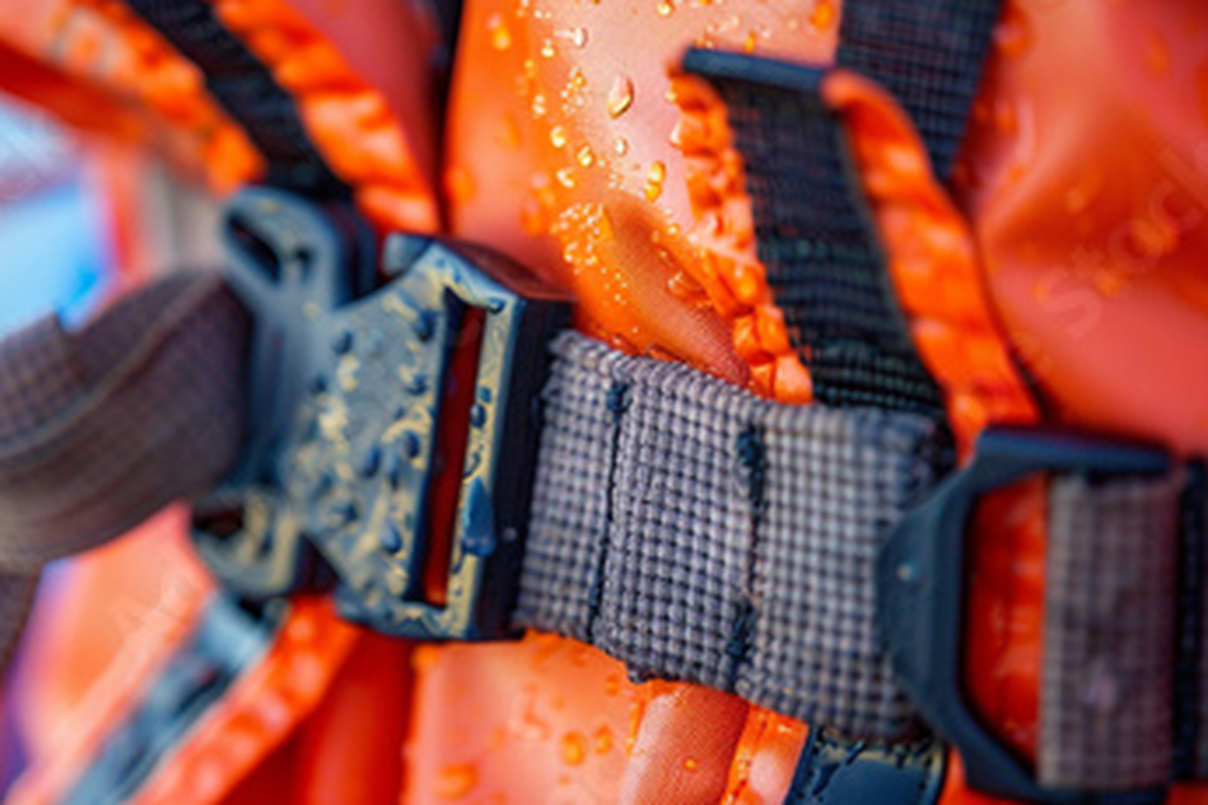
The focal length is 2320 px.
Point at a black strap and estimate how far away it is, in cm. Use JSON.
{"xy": [817, 236], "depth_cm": 29.8}
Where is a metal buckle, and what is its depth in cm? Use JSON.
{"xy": [383, 425], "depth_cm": 36.8}
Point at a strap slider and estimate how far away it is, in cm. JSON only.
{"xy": [943, 603], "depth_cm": 28.3}
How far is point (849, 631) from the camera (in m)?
0.296
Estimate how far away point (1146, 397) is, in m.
0.279
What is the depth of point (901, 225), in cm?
28.9
